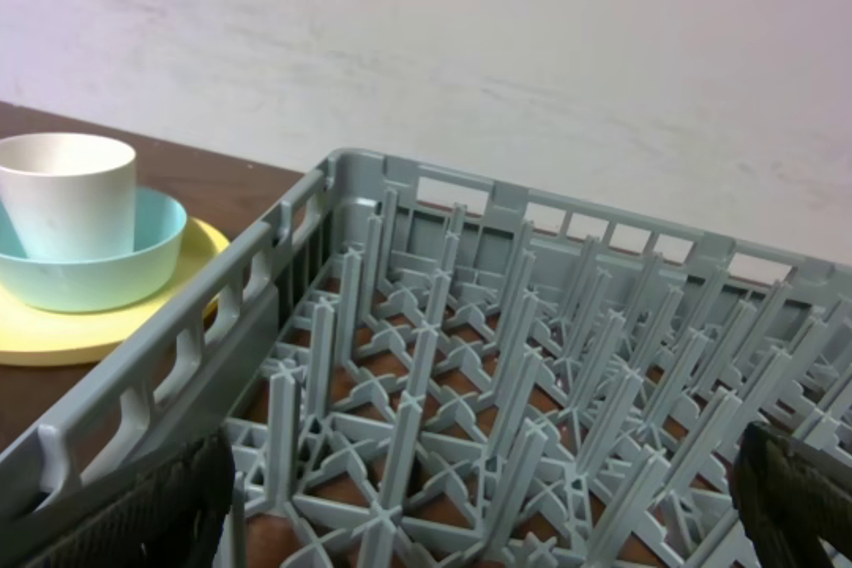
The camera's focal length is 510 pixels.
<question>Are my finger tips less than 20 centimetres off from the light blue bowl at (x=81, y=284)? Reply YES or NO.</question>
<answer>NO</answer>
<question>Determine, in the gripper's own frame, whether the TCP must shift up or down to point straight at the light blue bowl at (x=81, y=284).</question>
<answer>down</answer>
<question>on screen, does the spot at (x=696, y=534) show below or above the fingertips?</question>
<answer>below</answer>
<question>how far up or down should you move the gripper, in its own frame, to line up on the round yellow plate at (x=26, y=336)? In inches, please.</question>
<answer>down by 3.2 inches</answer>
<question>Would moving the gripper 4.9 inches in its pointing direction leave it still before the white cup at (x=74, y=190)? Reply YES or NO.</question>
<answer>YES</answer>
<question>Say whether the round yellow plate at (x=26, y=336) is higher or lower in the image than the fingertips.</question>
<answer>higher</answer>
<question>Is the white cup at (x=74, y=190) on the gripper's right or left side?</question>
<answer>left</answer>
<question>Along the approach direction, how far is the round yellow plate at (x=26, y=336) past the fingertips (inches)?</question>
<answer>about 7.2 inches</answer>
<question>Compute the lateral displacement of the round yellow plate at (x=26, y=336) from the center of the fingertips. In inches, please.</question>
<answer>left by 10.5 inches</answer>
